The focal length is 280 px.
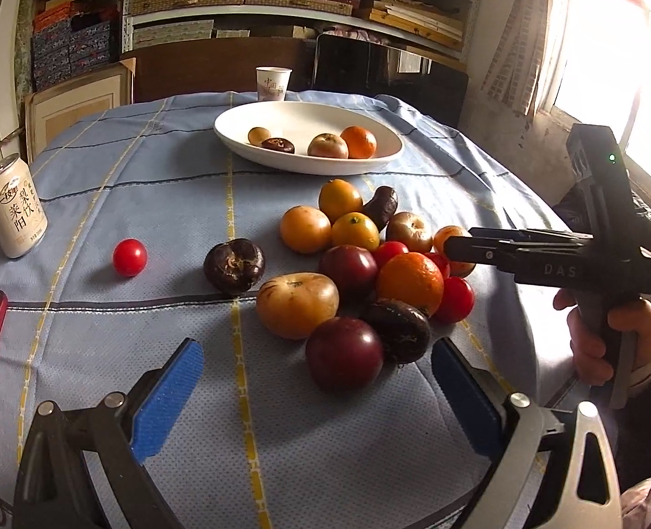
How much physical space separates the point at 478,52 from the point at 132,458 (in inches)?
80.89

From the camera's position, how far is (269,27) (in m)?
1.010

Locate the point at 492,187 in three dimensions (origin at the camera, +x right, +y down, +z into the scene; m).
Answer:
(0.275, -0.125, 0.392)

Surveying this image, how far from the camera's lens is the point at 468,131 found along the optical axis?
1503mm

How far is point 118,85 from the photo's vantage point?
2.639 feet

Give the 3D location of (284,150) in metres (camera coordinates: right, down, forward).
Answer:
(-0.044, -0.125, 0.289)

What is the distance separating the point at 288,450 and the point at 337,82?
1.438 metres

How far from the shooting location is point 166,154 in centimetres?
30.6

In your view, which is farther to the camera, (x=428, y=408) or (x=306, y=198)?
(x=306, y=198)

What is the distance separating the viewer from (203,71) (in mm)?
985

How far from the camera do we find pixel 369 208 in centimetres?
22.8

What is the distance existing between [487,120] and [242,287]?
1.815 m

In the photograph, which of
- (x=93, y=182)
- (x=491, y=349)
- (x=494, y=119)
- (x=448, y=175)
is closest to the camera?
(x=491, y=349)

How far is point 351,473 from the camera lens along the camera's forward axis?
0.107 meters

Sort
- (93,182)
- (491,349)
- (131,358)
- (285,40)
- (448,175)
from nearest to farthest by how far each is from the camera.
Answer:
(131,358)
(491,349)
(93,182)
(448,175)
(285,40)

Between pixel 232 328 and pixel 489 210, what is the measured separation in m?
0.333

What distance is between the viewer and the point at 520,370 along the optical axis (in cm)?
15.4

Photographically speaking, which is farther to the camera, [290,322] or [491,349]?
[491,349]

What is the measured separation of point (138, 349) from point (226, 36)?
4.755 ft

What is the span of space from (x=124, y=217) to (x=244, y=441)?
0.731 ft

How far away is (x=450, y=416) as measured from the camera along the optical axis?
0.132 m

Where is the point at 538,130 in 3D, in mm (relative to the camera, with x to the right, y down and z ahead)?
(1169, -725, 1070)

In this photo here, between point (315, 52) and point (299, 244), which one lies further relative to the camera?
point (315, 52)
